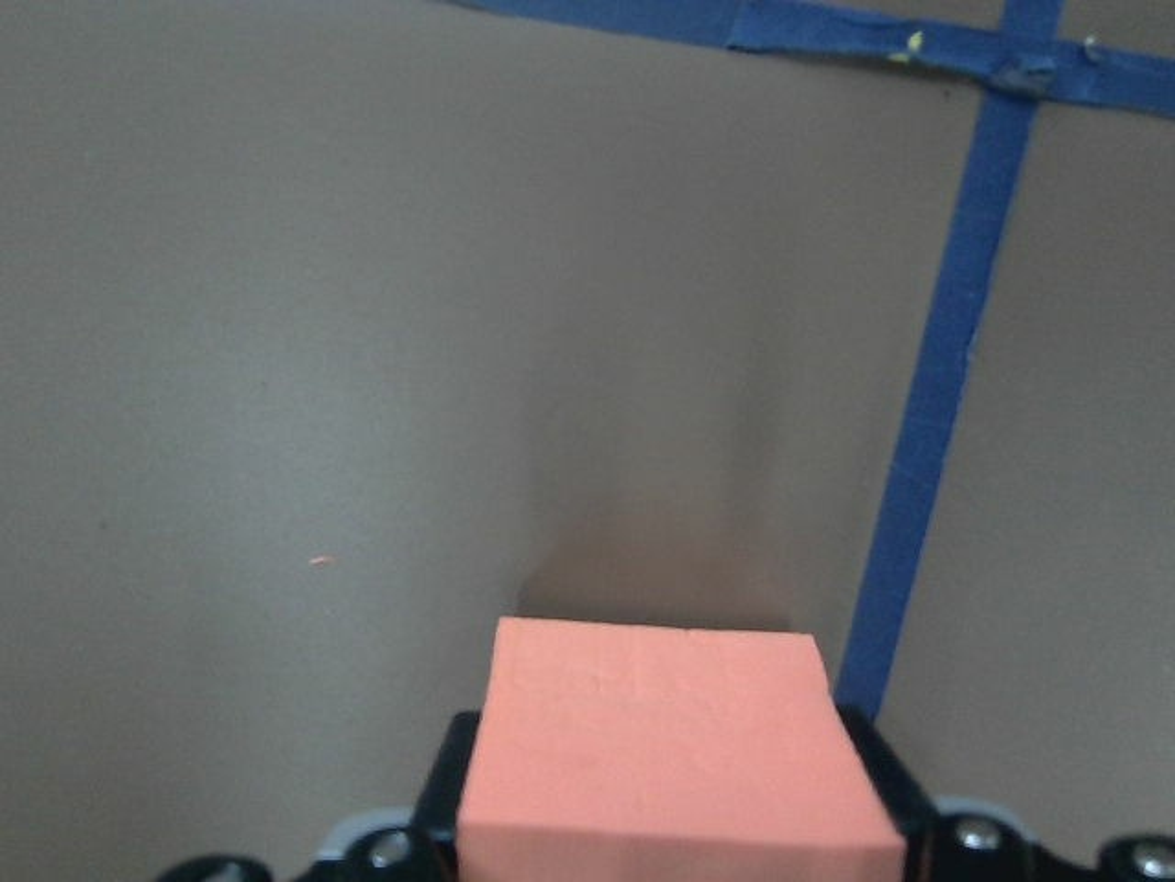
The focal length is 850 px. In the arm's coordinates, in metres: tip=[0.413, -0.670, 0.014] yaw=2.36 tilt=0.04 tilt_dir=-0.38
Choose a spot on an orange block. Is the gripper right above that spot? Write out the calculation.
Orange block: at (647, 754)
Going straight down, the gripper lands at: (651, 714)
Offset right in the picture ≈ -0.001 m
Offset up in the picture ≈ 0.018 m (measured in the arm's xy plane; from this camera angle, the point appears below the landing spot)
Picture right, in the arm's axes = (cos(yaw), sin(yaw)) = (cos(2.36), sin(2.36)) = (-0.710, 0.704)
Picture up, in the arm's axes = (-sin(yaw), cos(yaw)) = (-0.704, -0.710)
Move = offset right × picture right + offset up × picture up = -0.001 × (-0.710, 0.704) + 0.018 × (-0.704, -0.710) = (-0.012, -0.013) m
New position = tip + move = (0.413, -0.670) + (-0.012, -0.013) = (0.401, -0.683) m
Length of the move = √((-0.012)² + (-0.013)²) = 0.018 m
Lined up (within 0.02 m)? 0.018 < 0.02, so yes
